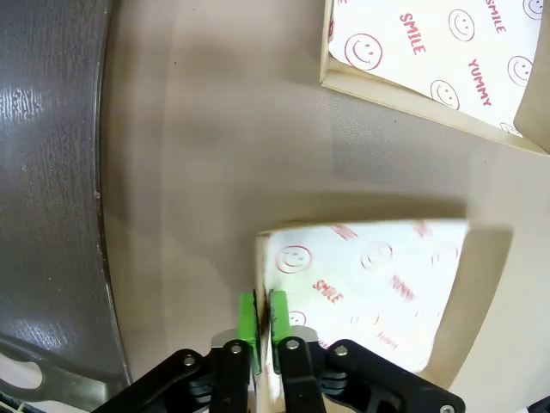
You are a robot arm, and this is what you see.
Given the spot at (107, 391) and the dark brown tray at (43, 172), return the one closer to the camera.

The dark brown tray at (43, 172), I think.

Which one's nearer, the empty lined box at (369, 285) or the spot at (183, 58)?

The spot at (183, 58) is closer to the camera.

Need the farther of the spot at (152, 176) and the spot at (54, 342) from the camera.

The spot at (54, 342) lies farther out.

How far away from the viewer does the spot at (296, 196) sit?

About 5.9 inches.

Camera distance of the spot at (137, 125)?

I'd say 5.3 inches.

